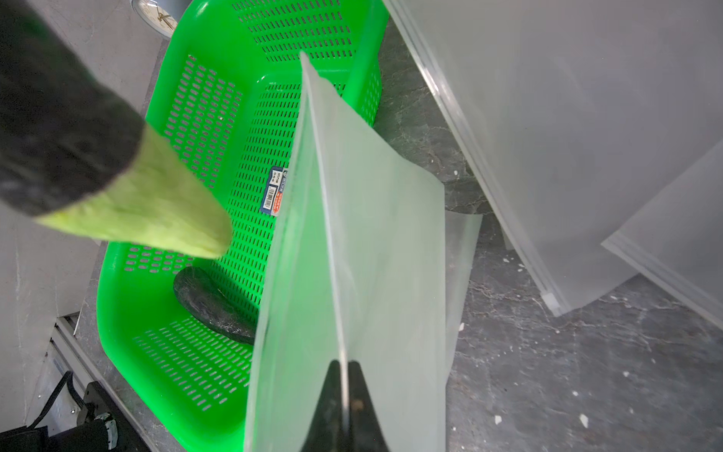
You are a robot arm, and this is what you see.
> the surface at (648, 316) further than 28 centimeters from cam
no
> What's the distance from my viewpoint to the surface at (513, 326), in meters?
The surface at (513, 326) lies at roughly 0.199 meters from the camera.
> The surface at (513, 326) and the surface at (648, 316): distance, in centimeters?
The real-world distance between the surface at (513, 326) and the surface at (648, 316) is approximately 7.4 centimeters.
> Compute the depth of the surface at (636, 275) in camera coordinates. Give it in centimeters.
The camera is separated from the surface at (636, 275) by 17.7 centimeters.
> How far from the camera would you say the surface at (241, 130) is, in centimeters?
Looking through the camera, the surface at (241, 130) is about 34.2 centimeters away.
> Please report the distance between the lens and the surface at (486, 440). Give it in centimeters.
In this image, the depth of the surface at (486, 440) is roughly 19.5 centimeters.
